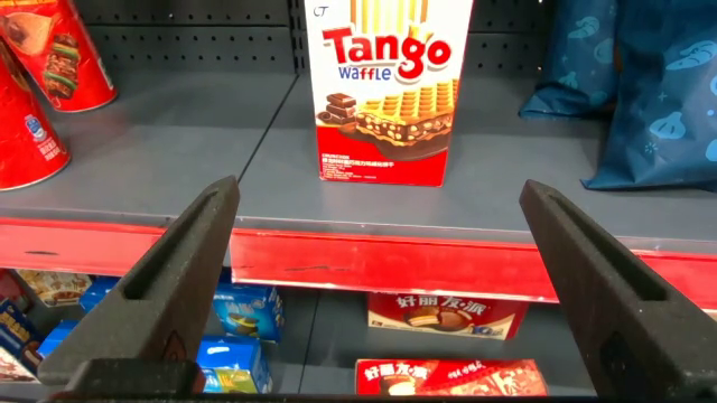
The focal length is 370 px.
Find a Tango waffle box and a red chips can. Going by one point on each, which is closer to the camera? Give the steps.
Tango waffle box: pixel (387, 44), depth ~ 24.7 cm
Red chips can: pixel (34, 151), depth ~ 29.9 cm
Comparison: 24.7 < 29.9
Answer: Tango waffle box
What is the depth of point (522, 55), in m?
0.481
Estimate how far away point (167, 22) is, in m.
0.474
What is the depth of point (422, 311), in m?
0.631
